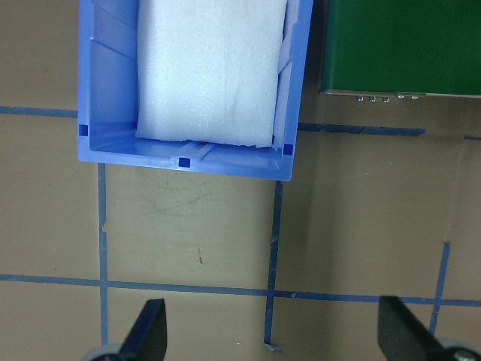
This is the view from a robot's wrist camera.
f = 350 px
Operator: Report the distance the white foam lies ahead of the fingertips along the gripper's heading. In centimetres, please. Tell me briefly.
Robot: Looks like 26.4 centimetres.
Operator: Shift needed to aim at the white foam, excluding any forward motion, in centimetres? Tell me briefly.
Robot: Correction is 5.5 centimetres left and 17.8 centimetres up.
